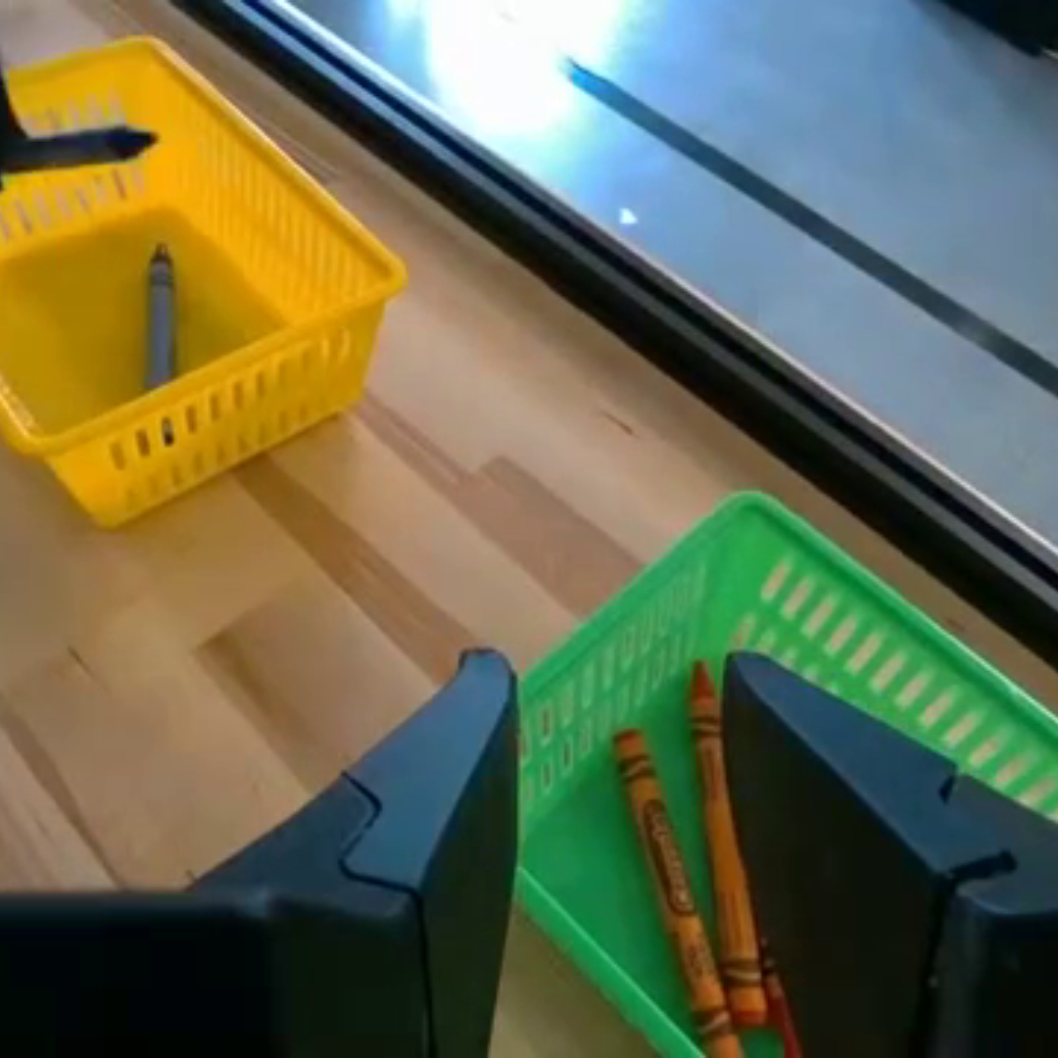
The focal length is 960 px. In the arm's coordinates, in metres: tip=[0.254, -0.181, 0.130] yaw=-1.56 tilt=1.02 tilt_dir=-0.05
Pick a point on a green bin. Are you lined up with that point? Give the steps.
Green bin: at (912, 677)
Spot straight below the gripper: (548, 926)
Offset right in the image: about 0.089 m
Offset up in the image: about 0.060 m
Image right, in the arm's axes = (cos(yaw), sin(yaw)) = (cos(-1.56), sin(-1.56)) = (0.011, -1.000)
Image up, in the arm's axes = (-sin(yaw), cos(yaw)) = (1.000, 0.011)
Move = offset right * image right + offset up * image up = 0.089 * (0.011, -1.000) + 0.060 * (1.000, 0.011) = (0.061, -0.088) m
Goal = tip + move = (0.254, -0.181) + (0.061, -0.088) = (0.315, -0.269) m
Distance to move = sqrt(0.061^2 + (-0.088)^2) = 0.107 m
Lined up (within 0.02 m)? 0.107 >= 0.02, so no
